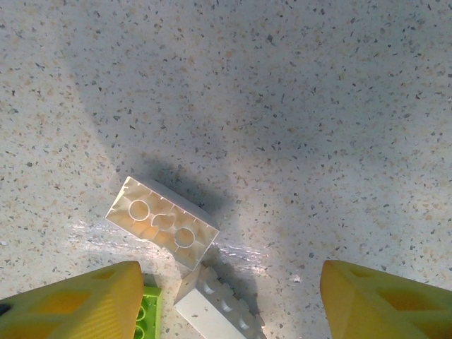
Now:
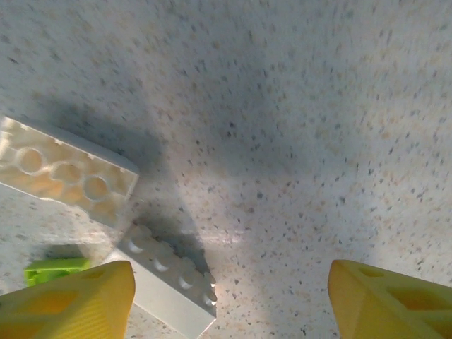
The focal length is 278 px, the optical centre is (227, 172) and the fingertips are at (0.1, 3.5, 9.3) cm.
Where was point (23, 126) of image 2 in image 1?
[137, 182]
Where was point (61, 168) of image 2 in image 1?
[158, 217]
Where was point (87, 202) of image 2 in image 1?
[175, 246]
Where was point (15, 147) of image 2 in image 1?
[127, 197]
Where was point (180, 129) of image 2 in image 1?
[252, 193]
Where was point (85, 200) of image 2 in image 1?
[173, 244]
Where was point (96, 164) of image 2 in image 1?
[185, 216]
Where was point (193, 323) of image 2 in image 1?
out of view
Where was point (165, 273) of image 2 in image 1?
[229, 313]
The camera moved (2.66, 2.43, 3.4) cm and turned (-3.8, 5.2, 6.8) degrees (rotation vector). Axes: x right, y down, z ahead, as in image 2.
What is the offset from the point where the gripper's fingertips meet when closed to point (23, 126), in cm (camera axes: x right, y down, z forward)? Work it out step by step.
In image 1: (137, 182)
Lens distortion: small
Corrected for the turn = (137, 182) rotated by (3.8, -5.2, -6.8) degrees = (109, 176)
Shift in x = 109 − 23 = 86 px
Pixels from centre = 109 − 227 = -118 px
Depth = (focal length × move right − pixels from centre × move ahead) / shift = (278 × 2.66 − (-118) × 3.4) / 86 = (739.48 − (-401.2)) / 86 = 1140.68 / 86 = 13.3 cm
Right of the camera ≈ -9.9 cm
Down from the camera ≈ -2.3 cm
Offset = (right, down, depth) − fingertips = (-9.9, -2.3, 13.3) − (0.1, 3.5, 9.3) = (-10.0, -5.8, 4.0) cm
Between the fingers? no
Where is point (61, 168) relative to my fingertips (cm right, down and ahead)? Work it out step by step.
In image 1: (158, 217)
Lens distortion: small
Corrected for the turn = (158, 217) rotated by (3.8, -5.2, -6.8) degrees = (136, 209)
Shift in x = 136 − 61 = 75 px
Pixels from centre = 136 − 227 = -91 px
Depth = (focal length × move right − pixels from centre × move ahead) / shift = (278 × 2.66 − (-91) × 3.4) / 75 = (739.48 − (-309.4)) / 75 = 1048.88 / 75 = 14.0 cm
Right of the camera = (x − centre x) × depth / focal length = (61 − 227) × 14.0 / 278 = -8.4 cm
Down from the camera = (y − centre y) × depth / focal length = (168 − 172) × 14.0 / 278 = -0.2 cm
Offset = (right, down, depth) − fingertips = (-8.4, -0.2, 14.0) − (0.1, 3.5, 9.3) = (-8.5, -3.7, 4.7) cm
Between the fingers? no
